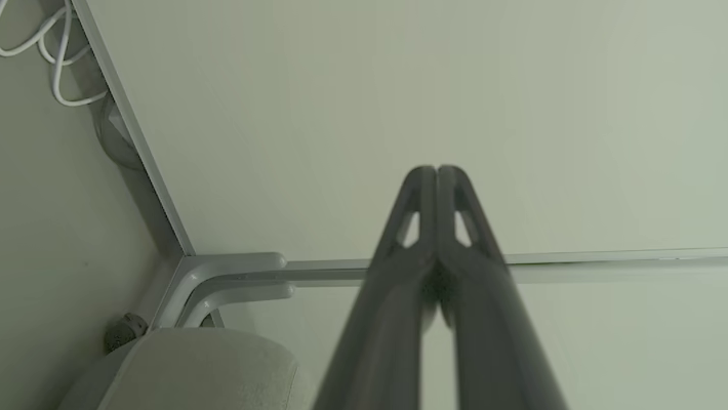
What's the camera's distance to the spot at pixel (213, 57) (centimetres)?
71.6 cm
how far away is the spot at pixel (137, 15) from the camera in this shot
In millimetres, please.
689 mm
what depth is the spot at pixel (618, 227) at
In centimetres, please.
81.9 cm
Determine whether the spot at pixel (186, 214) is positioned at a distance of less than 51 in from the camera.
yes
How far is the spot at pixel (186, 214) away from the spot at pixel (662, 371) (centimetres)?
100.7 cm
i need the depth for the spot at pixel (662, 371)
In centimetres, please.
102.7 cm
